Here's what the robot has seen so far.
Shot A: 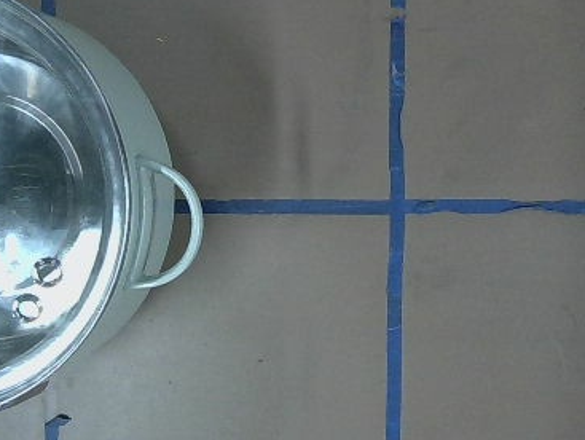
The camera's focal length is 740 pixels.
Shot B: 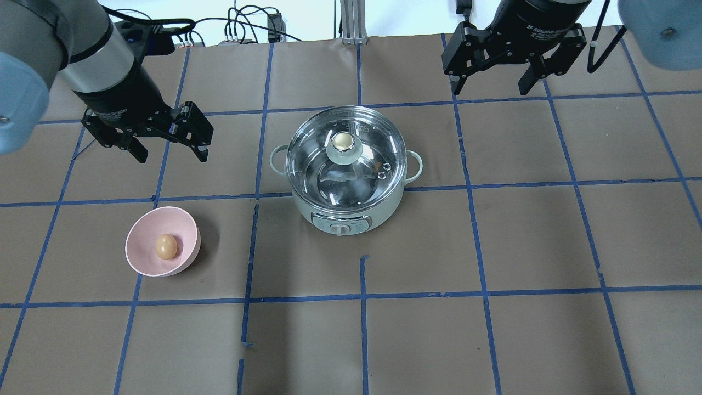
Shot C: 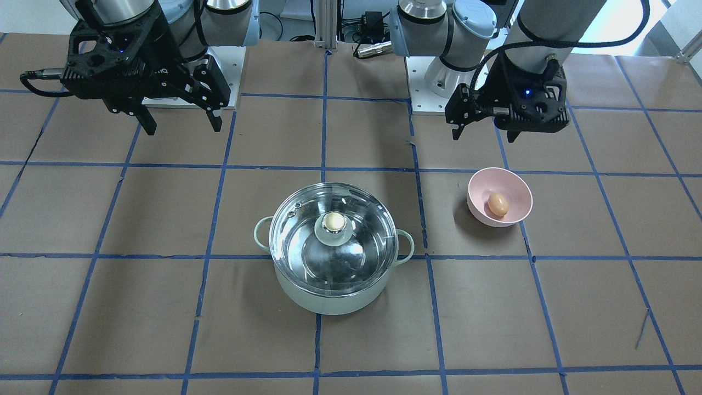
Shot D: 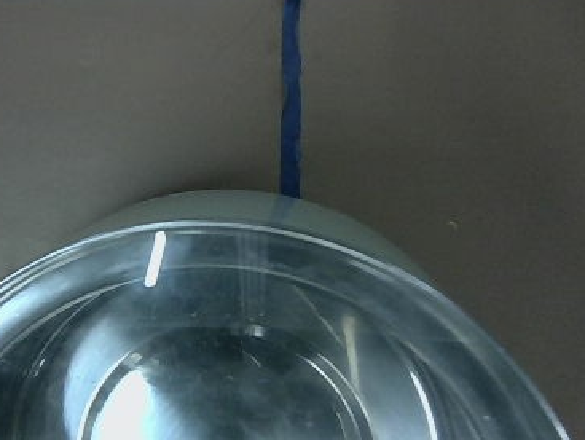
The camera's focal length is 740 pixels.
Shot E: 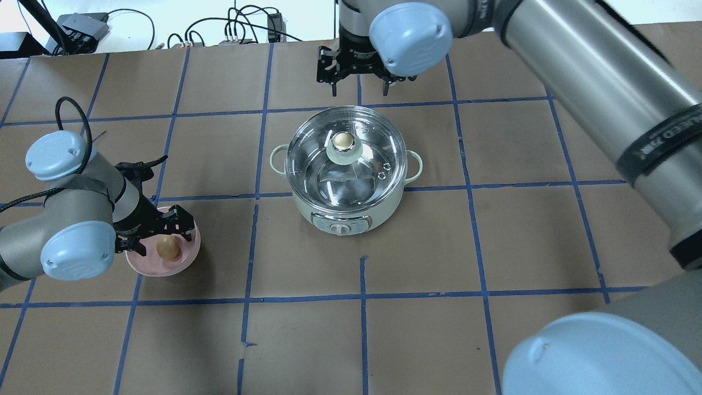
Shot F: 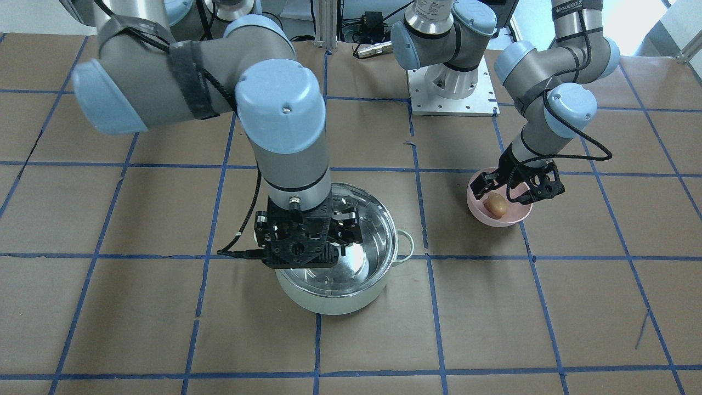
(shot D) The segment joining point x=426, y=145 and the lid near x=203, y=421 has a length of 17.0 cm.
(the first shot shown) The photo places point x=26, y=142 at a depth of 48.5 cm.
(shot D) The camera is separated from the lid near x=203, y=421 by 34.3 cm.
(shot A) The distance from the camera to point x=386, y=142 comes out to 51.4 cm.
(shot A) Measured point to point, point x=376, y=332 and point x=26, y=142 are 27.3 cm apart.
